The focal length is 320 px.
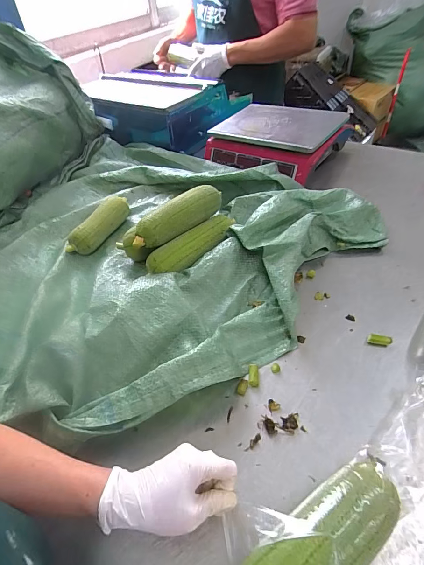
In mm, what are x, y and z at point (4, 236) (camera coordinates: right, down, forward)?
(-486, -109, 727)

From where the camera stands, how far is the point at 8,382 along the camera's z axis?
1.345 ft

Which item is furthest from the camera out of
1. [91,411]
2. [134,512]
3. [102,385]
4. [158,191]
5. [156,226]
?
[158,191]

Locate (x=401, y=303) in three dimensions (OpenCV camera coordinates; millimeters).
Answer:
(300, 31, 531)

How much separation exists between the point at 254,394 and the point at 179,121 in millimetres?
820

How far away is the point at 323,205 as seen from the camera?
65.3cm

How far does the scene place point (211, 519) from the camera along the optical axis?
356mm

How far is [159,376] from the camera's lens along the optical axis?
0.401 metres

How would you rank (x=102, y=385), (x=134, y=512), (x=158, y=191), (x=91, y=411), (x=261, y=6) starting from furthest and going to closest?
(x=261, y=6), (x=158, y=191), (x=102, y=385), (x=91, y=411), (x=134, y=512)

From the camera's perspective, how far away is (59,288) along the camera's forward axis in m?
0.593

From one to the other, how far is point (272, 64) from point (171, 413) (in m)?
1.135

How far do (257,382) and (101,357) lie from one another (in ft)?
0.721

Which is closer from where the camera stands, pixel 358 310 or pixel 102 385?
pixel 102 385

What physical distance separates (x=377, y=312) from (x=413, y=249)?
0.182 m

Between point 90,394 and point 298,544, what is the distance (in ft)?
0.947

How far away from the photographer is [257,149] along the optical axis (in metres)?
0.782

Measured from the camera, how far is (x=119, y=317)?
474 mm

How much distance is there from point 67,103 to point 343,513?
3.483 ft

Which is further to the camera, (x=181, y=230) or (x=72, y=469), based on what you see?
(x=181, y=230)

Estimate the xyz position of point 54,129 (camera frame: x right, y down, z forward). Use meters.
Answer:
(-0.428, -0.417, 0.841)

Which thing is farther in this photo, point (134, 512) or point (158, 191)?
point (158, 191)

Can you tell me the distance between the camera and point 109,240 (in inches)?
28.26

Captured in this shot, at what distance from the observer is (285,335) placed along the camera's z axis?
0.504 m
